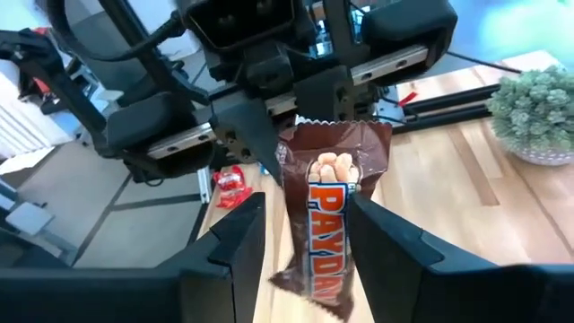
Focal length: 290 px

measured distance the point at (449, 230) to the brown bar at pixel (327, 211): 40.1 cm
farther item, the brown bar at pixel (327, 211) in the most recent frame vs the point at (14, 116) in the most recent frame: the point at (14, 116) in the most recent frame
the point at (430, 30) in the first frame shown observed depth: 14.0 cm
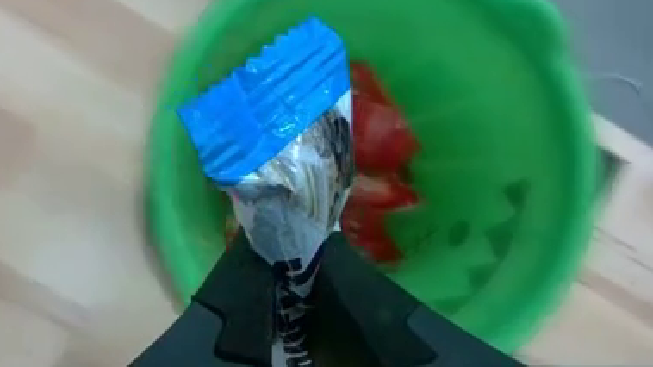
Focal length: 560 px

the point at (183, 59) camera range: 18.9 cm
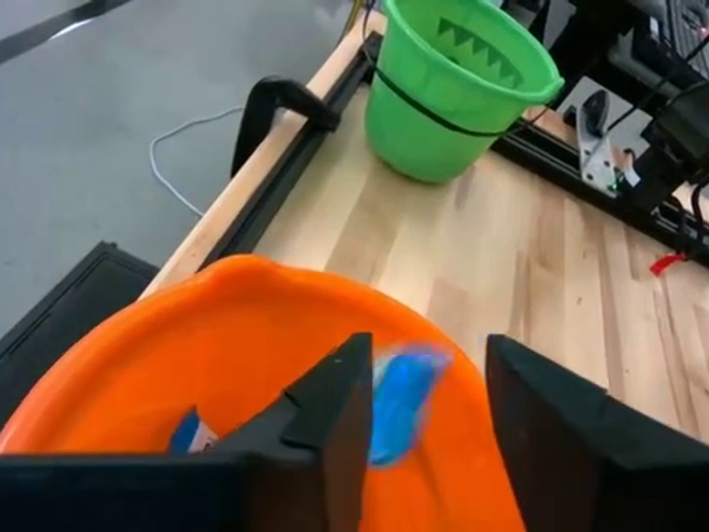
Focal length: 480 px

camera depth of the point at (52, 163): 135.0 cm
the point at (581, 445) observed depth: 6.3 cm
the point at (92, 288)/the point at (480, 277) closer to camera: the point at (480, 277)
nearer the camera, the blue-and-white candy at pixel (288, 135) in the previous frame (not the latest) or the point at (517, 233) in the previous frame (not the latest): the blue-and-white candy at pixel (288, 135) in the previous frame (not the latest)
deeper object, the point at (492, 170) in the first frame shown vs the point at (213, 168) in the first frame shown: the point at (213, 168) in the first frame shown
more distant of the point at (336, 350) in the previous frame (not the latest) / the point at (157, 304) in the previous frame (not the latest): the point at (157, 304) in the previous frame (not the latest)
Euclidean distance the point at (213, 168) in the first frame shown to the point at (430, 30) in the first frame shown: 63.8 cm
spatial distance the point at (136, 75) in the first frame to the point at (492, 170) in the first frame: 265.1 cm
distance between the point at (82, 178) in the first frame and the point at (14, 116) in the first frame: 121.3 cm
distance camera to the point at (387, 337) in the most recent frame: 20.0 cm
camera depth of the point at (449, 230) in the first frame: 43.2 cm
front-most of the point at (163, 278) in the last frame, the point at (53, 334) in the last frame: the point at (163, 278) in the last frame
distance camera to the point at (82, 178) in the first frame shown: 282.9 cm
